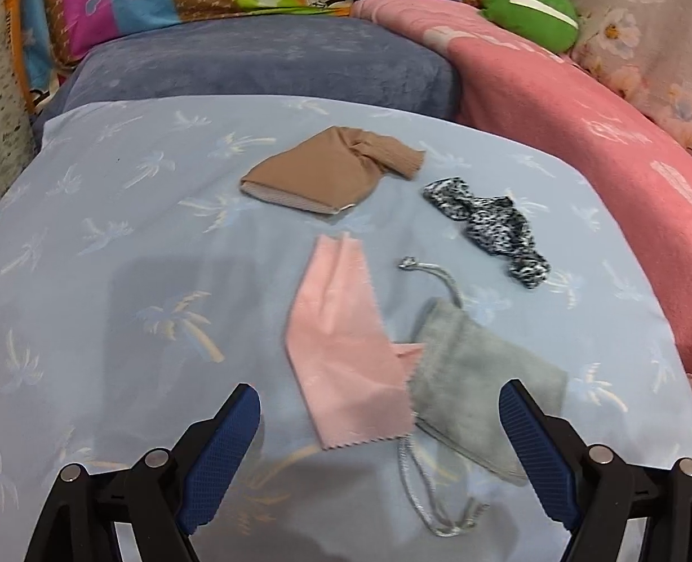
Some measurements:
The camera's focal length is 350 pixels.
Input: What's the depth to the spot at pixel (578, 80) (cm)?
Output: Somewhere near 57.5 centimetres.
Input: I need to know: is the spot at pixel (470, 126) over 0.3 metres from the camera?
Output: yep
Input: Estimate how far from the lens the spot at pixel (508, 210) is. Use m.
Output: 0.231 metres or so.
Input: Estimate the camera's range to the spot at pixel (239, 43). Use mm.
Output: Depth: 483 millimetres.
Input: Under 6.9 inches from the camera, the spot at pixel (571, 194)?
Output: nope
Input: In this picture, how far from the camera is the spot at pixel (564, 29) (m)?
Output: Estimated at 0.733 metres.
